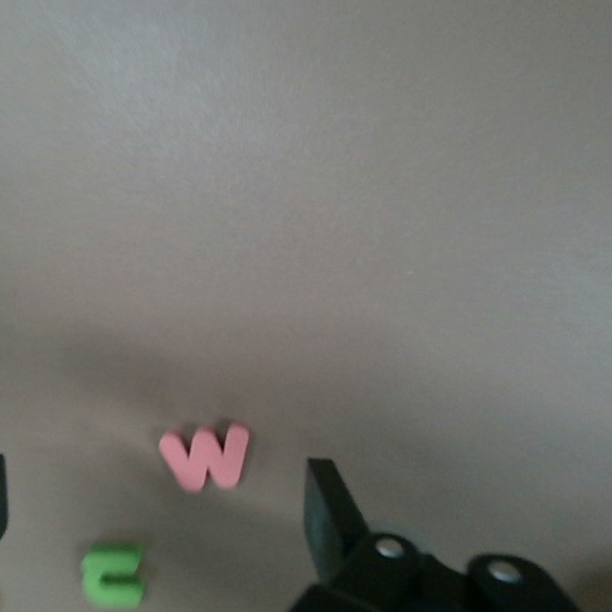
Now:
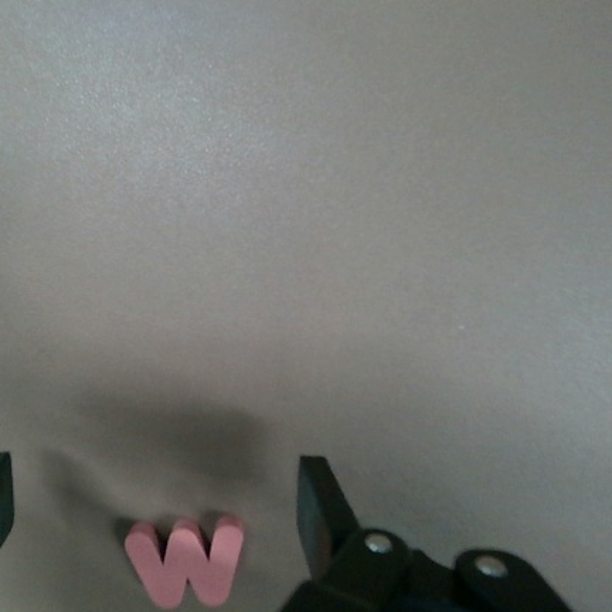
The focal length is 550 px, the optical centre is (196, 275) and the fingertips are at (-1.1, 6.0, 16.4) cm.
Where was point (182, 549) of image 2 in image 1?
[203, 447]
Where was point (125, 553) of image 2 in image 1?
[159, 451]
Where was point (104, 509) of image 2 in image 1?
[140, 421]
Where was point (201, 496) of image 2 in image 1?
[216, 408]
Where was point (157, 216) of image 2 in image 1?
[175, 195]
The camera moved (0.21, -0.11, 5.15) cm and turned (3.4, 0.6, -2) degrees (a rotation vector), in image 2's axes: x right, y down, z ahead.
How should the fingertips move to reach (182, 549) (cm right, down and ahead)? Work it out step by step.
In image 1: (203, 447)
Lens distortion: small
With the camera's turn undone = (203, 447) rotated by (-3.4, -0.6, 2) degrees = (191, 484)
Shift in y = 484 − 549 = -65 px
Pixels from centre = 484 − 275 = 209 px
Depth = (focal length × move down − pixels from centre × move ahead) ÷ shift = (550 × (-0.11) − 209 × 5.15) ÷ (-65) = (-60.5 − 1076.35) ÷ (-65) = -1136.85 ÷ (-65) = 17.5 cm
Right of the camera = (x − centre x) × depth ÷ focal length = (182 − 196) × 17.5 ÷ 550 = -0.4 cm
Down from the camera = (y − centre y) × depth ÷ focal length = (549 − 275) × 17.5 ÷ 550 = 8.7 cm
Offset = (right, down, depth) − fingertips = (-0.4, 8.7, 17.5) − (-1.1, 6.0, 16.4) = (0.7, 2.7, 1.1) cm
Between the fingers? no
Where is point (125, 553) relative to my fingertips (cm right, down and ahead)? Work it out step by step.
In image 1: (159, 451)
Lens distortion: small
With the camera's turn undone = (159, 451) rotated by (-3.4, -0.6, 2) degrees = (146, 486)
Shift in y = 486 − 553 = -67 px
Pixels from centre = 486 − 275 = 211 px
Depth = (focal length × move down − pixels from centre × move ahead) ÷ shift = (550 × (-0.11) − 211 × 5.15) ÷ (-67) = (-60.5 − 1086.65) ÷ (-67) = -1147.15 ÷ (-67) = 17.1 cm
Right of the camera = (x − centre x) × depth ÷ focal length = (125 − 196) × 17.1 ÷ 550 = -2.2 cm
Down from the camera = (y − centre y) × depth ÷ focal length = (553 − 275) × 17.1 ÷ 550 = 8.6 cm
Offset = (right, down, depth) − fingertips = (-2.2, 8.6, 17.1) − (-1.1, 6.0, 16.4) = (-1.1, 2.6, 0.7) cm
Between the fingers? no
